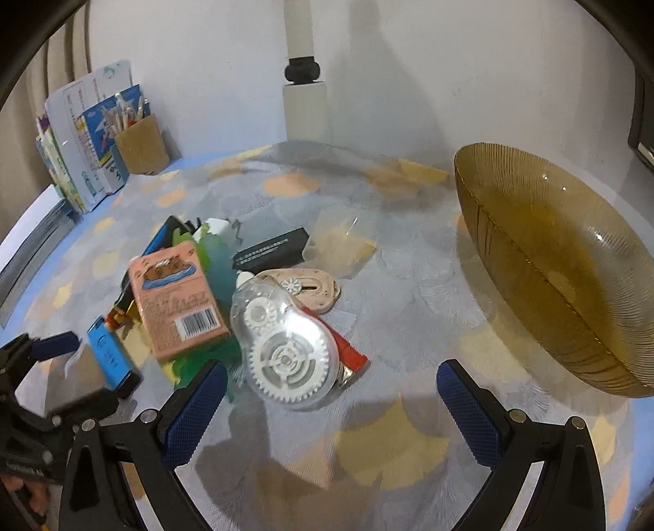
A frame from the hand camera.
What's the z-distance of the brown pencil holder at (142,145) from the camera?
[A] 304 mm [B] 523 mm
A
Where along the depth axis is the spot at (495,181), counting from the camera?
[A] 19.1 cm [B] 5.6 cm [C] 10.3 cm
A
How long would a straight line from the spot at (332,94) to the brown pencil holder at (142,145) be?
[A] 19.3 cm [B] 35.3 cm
B
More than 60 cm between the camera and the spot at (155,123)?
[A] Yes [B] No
B
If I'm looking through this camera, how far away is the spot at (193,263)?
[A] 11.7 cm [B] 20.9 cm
A
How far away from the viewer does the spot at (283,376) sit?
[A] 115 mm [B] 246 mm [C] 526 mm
A
